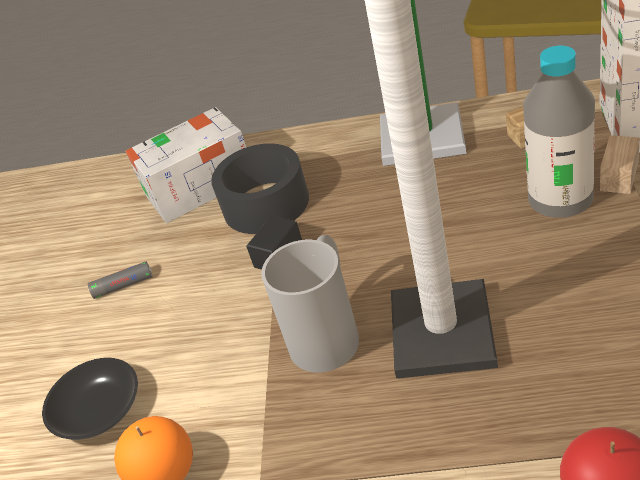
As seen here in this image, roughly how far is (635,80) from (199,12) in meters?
2.596

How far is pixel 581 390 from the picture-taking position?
0.654 m

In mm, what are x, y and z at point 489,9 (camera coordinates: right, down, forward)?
(366, -498, 1764)

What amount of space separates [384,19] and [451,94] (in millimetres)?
1922

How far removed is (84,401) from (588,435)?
0.446 meters

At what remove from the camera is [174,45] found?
299.7cm

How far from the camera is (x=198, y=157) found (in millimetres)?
911

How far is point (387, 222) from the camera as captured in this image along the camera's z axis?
854 mm

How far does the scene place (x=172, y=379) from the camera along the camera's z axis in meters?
0.757

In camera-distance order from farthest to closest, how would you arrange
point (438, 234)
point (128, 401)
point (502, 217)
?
point (502, 217), point (128, 401), point (438, 234)

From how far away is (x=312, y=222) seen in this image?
879 mm

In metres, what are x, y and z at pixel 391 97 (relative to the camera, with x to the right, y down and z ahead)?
(0.048, -0.097, 0.553)

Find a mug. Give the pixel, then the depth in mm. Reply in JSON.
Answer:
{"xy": [315, 310], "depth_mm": 672}

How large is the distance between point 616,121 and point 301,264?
37.6cm

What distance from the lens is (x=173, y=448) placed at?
25.20 inches

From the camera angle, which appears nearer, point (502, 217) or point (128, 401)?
point (128, 401)

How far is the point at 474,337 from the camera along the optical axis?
2.288ft

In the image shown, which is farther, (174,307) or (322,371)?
(174,307)
